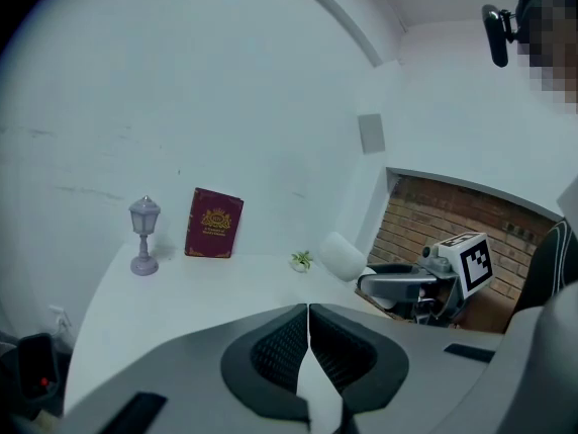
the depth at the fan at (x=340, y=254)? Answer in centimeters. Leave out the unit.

18.8

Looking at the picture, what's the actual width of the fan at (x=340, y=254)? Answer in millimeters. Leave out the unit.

44

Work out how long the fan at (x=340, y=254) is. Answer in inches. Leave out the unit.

2.6

